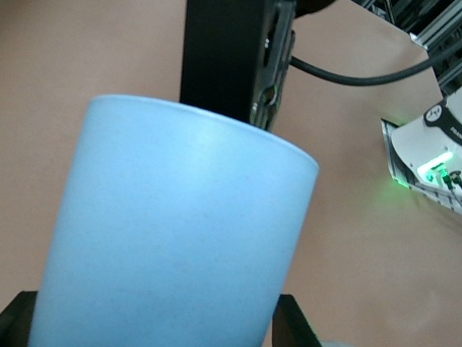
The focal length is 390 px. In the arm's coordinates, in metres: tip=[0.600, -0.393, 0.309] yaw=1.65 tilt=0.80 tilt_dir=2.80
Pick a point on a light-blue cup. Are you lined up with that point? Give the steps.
Light-blue cup: at (183, 208)
Spot straight below the gripper: (158, 300)
Offset right in the image ≈ -0.017 m (as if seen from straight overhead; perspective puts the point's pixel right of the landing spot)
Offset up in the image ≈ 0.004 m
Image right, in the arm's axes = (cos(yaw), sin(yaw)) = (cos(1.65), sin(1.65)) = (-0.079, 0.997)
Image up, in the arm's axes = (-sin(yaw), cos(yaw)) = (-0.997, -0.079)
Move = offset right × image right + offset up × image up = -0.017 × (-0.079, 0.997) + 0.004 × (-0.997, -0.079) = (-0.003, -0.017) m
New position = tip + move = (0.600, -0.393) + (-0.003, -0.017) = (0.597, -0.410) m
Distance to move = √((-0.003)² + (-0.017)²) = 0.017 m
Lined up (within 0.02 m)? 0.017 < 0.02, so yes
